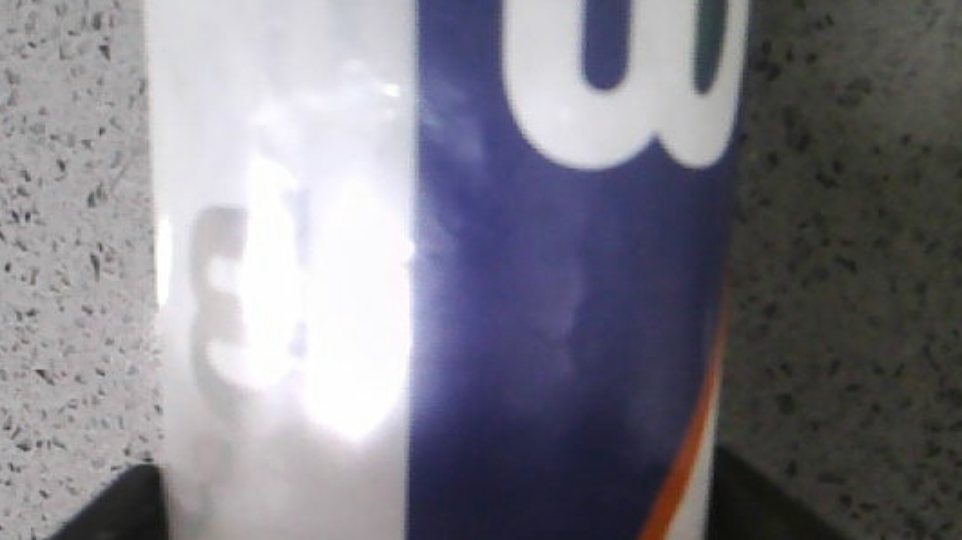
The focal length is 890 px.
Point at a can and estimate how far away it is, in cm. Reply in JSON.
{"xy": [444, 86], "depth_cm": 7.5}
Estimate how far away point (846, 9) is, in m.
0.138
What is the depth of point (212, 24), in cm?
8.0
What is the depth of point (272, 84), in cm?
7.8
